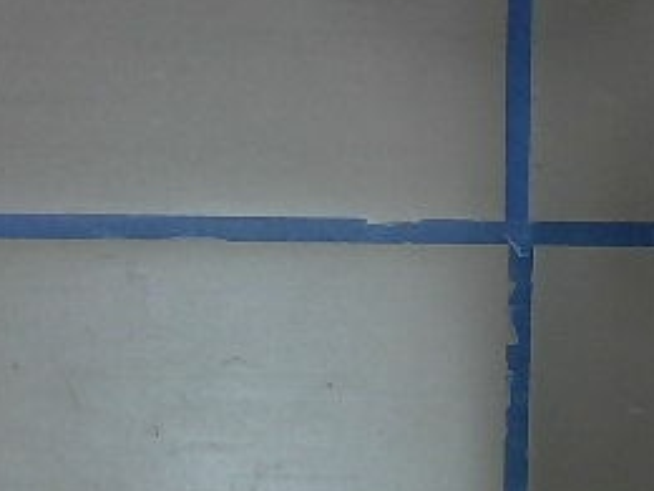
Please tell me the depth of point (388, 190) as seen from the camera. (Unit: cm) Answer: 48.2
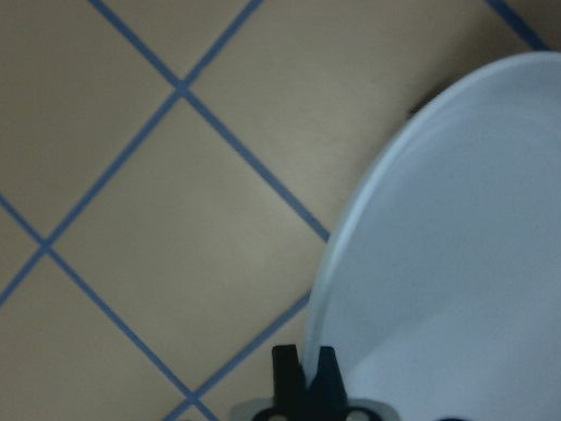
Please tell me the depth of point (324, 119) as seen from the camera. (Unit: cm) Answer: 45.9
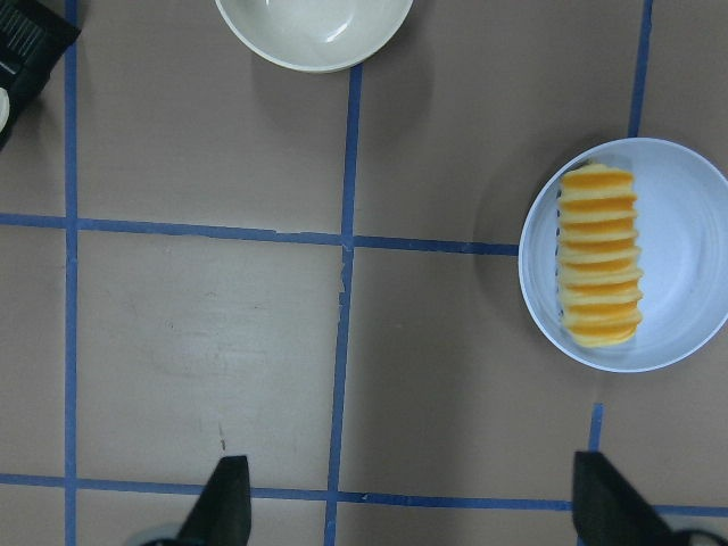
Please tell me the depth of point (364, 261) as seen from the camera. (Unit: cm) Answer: 46.9
